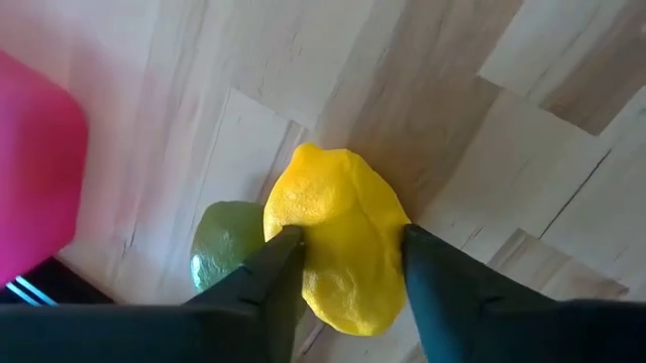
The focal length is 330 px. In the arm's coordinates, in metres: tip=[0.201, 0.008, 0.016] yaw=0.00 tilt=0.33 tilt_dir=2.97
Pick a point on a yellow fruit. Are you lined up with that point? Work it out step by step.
Yellow fruit: pixel (339, 237)
Spot straight below the gripper: (355, 241)
Offset right in the image ≈ -0.001 m
Offset up in the image ≈ 0.008 m
Image right, in the arm's axes = (cos(yaw), sin(yaw)) = (cos(0.00), sin(0.00)) = (1.000, 0.000)
Image up, in the arm's axes = (-sin(yaw), cos(yaw)) = (0.000, 1.000)
Move = offset right · image right + offset up · image up = -0.001 · (1.000, 0.000) + 0.008 · (0.000, 1.000) = (-0.001, 0.008) m
Target = tip + move = (0.201, 0.008) + (-0.001, 0.008) = (0.200, 0.016) m
Distance to move = √((-0.001)² + 0.008²) = 0.008 m
Lined up (within 0.02 m)? 0.008 < 0.02, so yes
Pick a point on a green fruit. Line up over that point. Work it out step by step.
Green fruit: pixel (223, 242)
Spot straight below the gripper: (355, 241)
Offset right in the image ≈ -0.042 m
Offset up in the image ≈ -0.001 m
Image right, in the arm's axes = (cos(yaw), sin(yaw)) = (cos(0.00), sin(0.00)) = (1.000, 0.000)
Image up, in the arm's axes = (-sin(yaw), cos(yaw)) = (0.000, 1.000)
Move = offset right · image right + offset up · image up = -0.042 · (1.000, 0.000) + (-0.001) · (0.000, 1.000) = (-0.042, -0.001) m
Target = tip + move = (0.201, 0.008) + (-0.042, -0.001) = (0.159, 0.007) m
Distance to move = √((-0.042)² + (-0.001)²) = 0.042 m
Lined up to begin with (within 0.02 m)? 0.042 ≥ 0.02, so no
